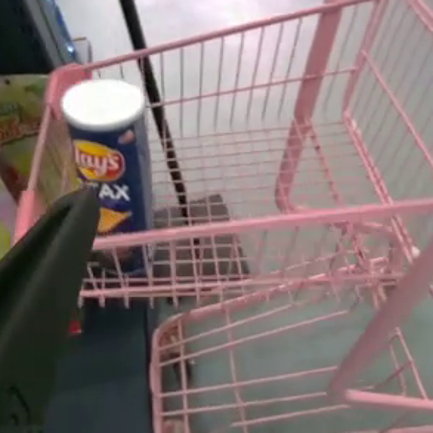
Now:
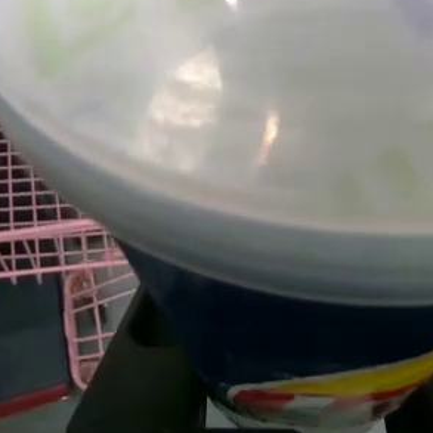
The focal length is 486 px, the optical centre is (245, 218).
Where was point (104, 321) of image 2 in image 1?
[190, 377]
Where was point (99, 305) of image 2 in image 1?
[186, 359]
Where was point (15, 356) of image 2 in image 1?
[100, 408]
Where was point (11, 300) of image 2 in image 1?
[101, 350]
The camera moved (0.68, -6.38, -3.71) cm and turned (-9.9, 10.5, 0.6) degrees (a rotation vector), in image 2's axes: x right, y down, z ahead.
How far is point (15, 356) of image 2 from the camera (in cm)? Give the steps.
In image 1: (100, 408)
Lens distortion: small
Corrected for the turn = (100, 408) rotated by (9.9, -10.5, -0.6) degrees = (9, 328)
Disparity in y = 328 - 356 = -28 px
Pixels from centre = 328 - 218 = 110 px
Depth = (focal length × move down - pixels from centre × move ahead) / disparity = (486 × (-6.38) - 110 × (-3.71)) / (-28) = (-3100.68 - (-408.1)) / (-28) = -2692.58 / (-28) = 96.2 cm
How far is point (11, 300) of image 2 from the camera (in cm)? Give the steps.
In image 1: (101, 350)
Lens distortion: small
Corrected for the turn = (101, 350) rotated by (9.9, -10.5, -0.6) degrees = (5, 271)
Disparity in y = 271 - 300 = -29 px
Pixels from centre = 271 - 218 = 53 px
Depth = (focal length × move down - pixels from centre × move ahead) / disparity = (486 × (-6.38) - 53 × (-3.71)) / (-29) = (-3100.68 - (-196.63)) / (-29) = -2904.05 / (-29) = 100.1 cm
